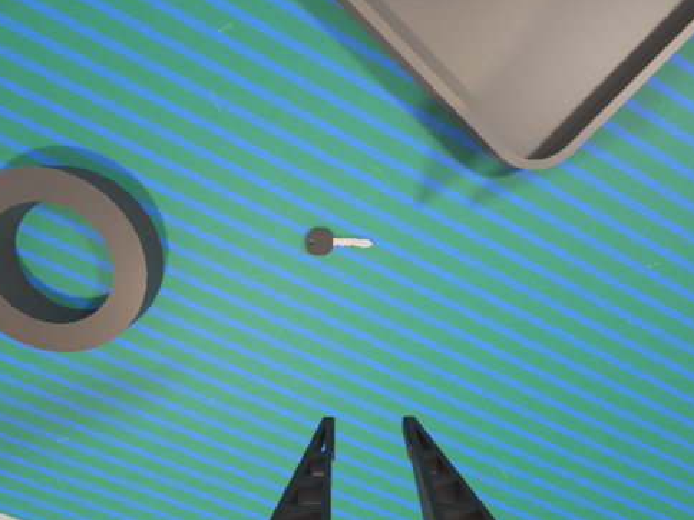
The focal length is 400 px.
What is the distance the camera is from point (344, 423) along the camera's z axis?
0.968 ft

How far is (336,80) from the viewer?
23.5 centimetres

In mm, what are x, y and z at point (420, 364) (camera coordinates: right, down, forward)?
(53, 75, 284)

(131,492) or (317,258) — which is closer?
(317,258)

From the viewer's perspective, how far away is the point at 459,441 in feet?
0.99

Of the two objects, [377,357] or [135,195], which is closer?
[135,195]

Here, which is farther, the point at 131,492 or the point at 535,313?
the point at 131,492

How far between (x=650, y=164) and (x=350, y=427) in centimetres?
26.8

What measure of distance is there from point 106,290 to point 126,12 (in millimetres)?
170

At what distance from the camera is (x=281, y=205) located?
253 mm

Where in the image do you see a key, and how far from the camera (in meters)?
[327, 241], 0.257 meters

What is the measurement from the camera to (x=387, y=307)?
27.2cm

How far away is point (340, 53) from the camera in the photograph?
23.1cm

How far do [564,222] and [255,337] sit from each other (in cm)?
22.0

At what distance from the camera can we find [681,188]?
255mm

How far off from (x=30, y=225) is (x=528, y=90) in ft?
1.05

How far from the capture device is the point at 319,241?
10.10 inches

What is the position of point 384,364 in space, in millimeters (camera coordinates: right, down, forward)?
(27, 75, 283)
